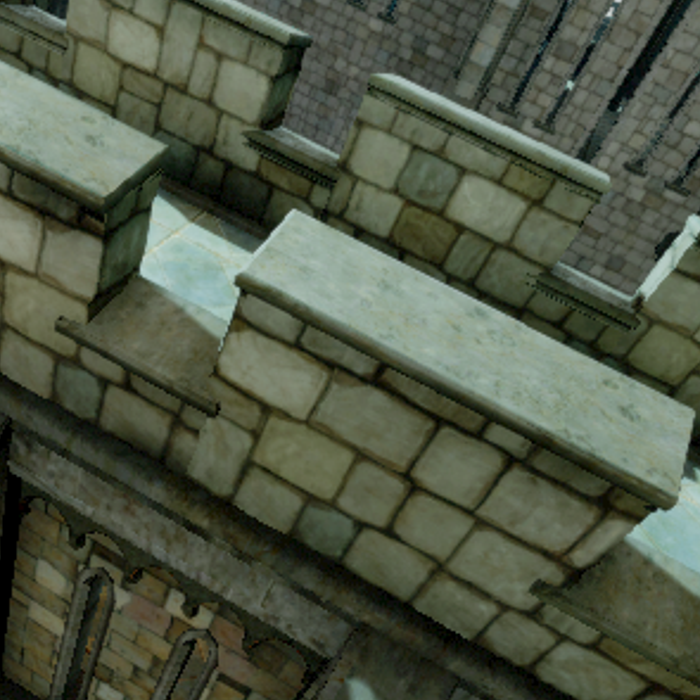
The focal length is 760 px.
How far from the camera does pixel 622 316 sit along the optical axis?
6.86m

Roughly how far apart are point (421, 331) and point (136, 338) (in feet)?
5.25

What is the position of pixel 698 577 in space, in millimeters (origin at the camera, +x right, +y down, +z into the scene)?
(1845, 1269, 4330)

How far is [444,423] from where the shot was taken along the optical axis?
3768 mm

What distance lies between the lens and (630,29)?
19476mm

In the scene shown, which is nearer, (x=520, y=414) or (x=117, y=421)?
(x=520, y=414)

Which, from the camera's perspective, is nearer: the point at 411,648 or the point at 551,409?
the point at 551,409

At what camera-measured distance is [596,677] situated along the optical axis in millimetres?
4160

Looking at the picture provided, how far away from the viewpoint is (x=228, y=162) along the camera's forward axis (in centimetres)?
728

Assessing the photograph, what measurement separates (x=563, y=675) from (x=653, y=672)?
45 cm

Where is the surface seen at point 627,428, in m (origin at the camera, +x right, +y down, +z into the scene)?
(1.24, 0.40, 3.75)

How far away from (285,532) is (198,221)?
145 inches

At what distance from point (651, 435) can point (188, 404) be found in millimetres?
2290

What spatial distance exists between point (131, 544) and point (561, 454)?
3112 millimetres

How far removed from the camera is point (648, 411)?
388 centimetres

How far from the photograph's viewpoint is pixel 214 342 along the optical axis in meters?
4.41

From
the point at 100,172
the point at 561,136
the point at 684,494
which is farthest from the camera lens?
the point at 561,136

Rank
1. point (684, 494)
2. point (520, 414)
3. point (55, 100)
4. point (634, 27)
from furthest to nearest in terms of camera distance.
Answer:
point (634, 27)
point (684, 494)
point (55, 100)
point (520, 414)

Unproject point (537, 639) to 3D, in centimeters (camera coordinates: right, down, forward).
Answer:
(100, 160, 416)

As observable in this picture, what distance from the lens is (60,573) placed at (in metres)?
5.72

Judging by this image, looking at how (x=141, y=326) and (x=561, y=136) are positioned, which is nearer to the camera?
(x=141, y=326)

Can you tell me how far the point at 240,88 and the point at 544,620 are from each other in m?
5.05

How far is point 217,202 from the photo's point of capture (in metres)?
7.47
